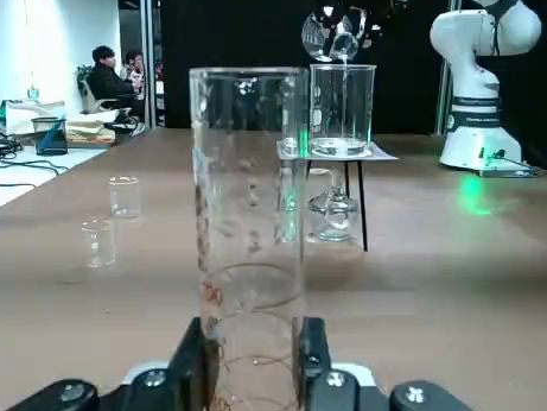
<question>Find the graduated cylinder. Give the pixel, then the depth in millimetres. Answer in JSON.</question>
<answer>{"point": [248, 198], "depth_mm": 116}</answer>
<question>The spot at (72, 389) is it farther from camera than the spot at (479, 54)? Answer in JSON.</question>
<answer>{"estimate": false}</answer>
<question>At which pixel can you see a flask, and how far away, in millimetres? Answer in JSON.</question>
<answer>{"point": [315, 38], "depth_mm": 845}</answer>
